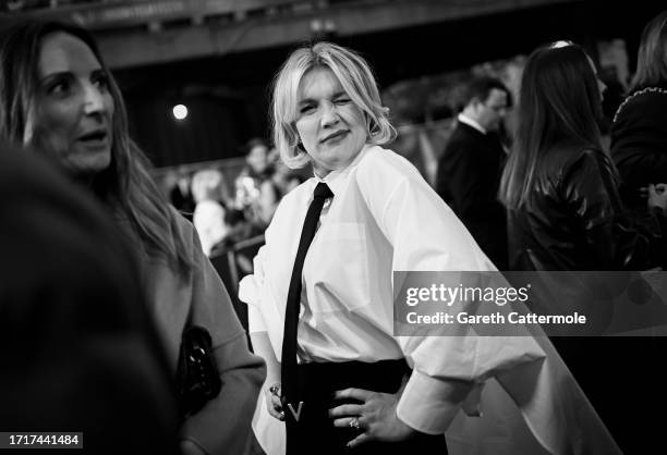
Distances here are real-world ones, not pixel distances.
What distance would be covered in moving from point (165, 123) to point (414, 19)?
5042 millimetres

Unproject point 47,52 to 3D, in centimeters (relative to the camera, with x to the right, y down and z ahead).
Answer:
(-46, -28, 115)

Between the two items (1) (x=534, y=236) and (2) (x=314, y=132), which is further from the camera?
(1) (x=534, y=236)

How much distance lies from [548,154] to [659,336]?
63 cm

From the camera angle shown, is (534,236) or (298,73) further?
(534,236)

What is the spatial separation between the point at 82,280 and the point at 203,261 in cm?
87

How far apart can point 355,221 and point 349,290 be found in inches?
5.9

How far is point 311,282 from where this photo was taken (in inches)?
60.6

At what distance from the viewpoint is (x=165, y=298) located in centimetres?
120

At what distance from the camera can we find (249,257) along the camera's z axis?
4070 mm

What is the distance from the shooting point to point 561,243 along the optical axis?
215 centimetres

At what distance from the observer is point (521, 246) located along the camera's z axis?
232cm

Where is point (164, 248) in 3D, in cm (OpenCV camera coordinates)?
(-29, 4, 123)

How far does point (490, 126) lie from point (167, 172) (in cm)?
762

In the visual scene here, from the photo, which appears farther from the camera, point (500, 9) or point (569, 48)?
point (500, 9)

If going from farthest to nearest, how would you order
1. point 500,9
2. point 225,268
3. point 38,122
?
1. point 500,9
2. point 225,268
3. point 38,122

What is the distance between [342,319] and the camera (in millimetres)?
1500

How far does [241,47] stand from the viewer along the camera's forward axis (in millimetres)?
12844

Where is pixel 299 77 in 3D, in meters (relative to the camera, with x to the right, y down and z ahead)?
(-0.08, -0.36, 1.71)

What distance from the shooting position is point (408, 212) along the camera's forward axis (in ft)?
4.62

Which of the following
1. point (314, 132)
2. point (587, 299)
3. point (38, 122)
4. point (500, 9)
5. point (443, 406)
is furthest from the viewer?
point (500, 9)

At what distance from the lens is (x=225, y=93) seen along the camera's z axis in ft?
45.8

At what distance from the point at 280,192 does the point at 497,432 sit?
13.4ft
